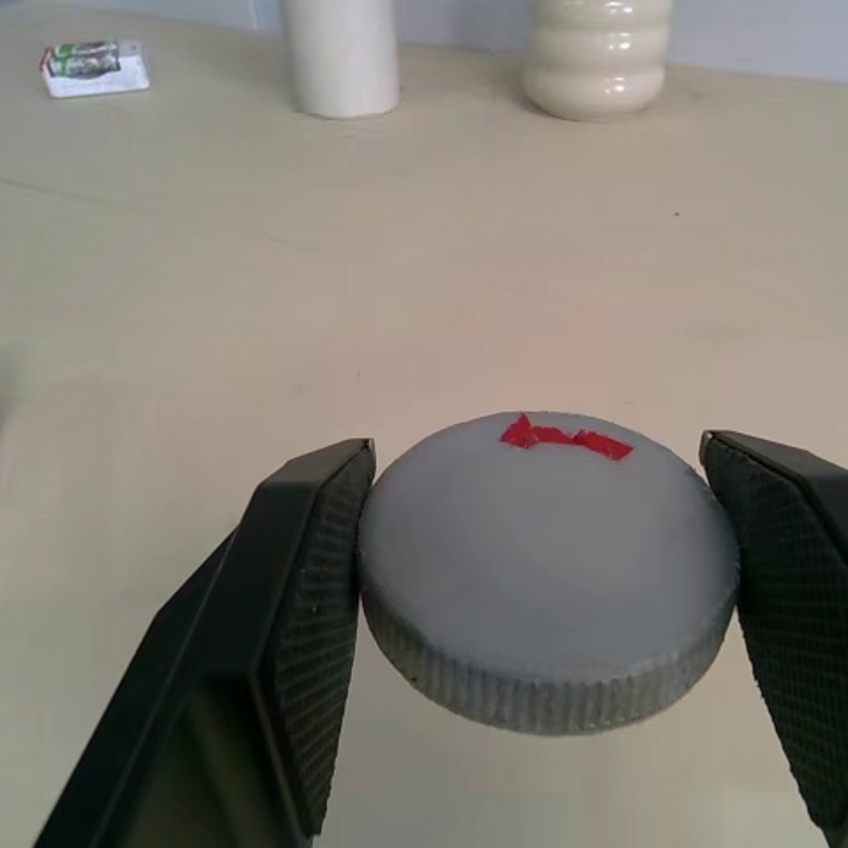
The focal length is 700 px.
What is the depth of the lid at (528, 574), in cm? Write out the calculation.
Real span ≈ 4.5 cm
Endpoints: (359, 574), (737, 574)
Span in the image = 737 − 359 = 378 px
Distance from the camera = focal length × real span ÷ span in the image = 700 × 4.5 ÷ 378 = 8.3 cm
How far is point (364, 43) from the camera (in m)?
0.469
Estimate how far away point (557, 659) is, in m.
0.068
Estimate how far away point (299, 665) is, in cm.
6.4
